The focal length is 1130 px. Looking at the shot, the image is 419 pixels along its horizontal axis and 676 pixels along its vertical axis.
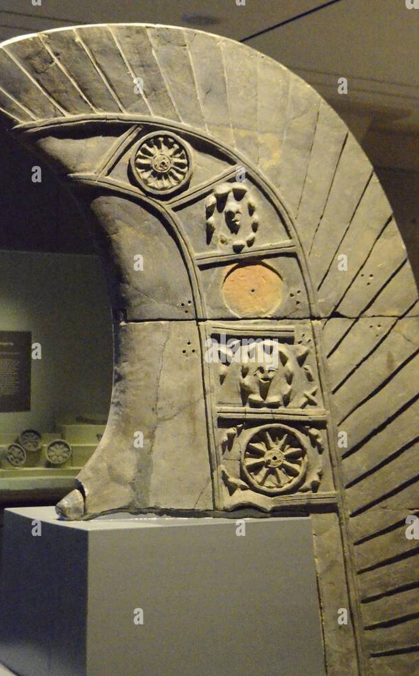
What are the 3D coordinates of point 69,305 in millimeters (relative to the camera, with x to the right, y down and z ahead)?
(-809, -185, 6527)

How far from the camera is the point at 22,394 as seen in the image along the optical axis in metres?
6.35

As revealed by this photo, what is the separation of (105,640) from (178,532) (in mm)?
312

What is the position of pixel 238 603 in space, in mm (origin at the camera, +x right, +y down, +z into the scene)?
(72, 664, 2793)

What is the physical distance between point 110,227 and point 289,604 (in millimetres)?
1074

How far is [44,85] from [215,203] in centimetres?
53

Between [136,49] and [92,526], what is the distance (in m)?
1.22

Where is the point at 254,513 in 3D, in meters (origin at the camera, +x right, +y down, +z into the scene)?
(0.12, 0.46, 2.90)

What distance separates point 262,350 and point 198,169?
503 mm

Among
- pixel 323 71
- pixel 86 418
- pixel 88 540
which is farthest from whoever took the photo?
pixel 86 418

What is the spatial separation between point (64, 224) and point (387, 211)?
382cm

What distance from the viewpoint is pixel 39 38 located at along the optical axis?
287 centimetres

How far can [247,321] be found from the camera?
2.98 m

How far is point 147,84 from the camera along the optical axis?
2943 mm

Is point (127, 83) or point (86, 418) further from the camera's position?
point (86, 418)

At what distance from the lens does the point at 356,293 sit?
3029 millimetres

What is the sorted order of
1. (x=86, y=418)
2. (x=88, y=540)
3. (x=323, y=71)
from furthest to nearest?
(x=86, y=418) > (x=323, y=71) > (x=88, y=540)

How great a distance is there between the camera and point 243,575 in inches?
111

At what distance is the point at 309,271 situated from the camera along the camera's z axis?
3013 millimetres

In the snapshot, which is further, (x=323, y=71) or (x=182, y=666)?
(x=323, y=71)

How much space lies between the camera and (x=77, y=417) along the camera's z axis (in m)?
6.46

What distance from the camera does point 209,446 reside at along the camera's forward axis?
2.89m

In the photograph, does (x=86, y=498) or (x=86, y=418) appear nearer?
(x=86, y=498)
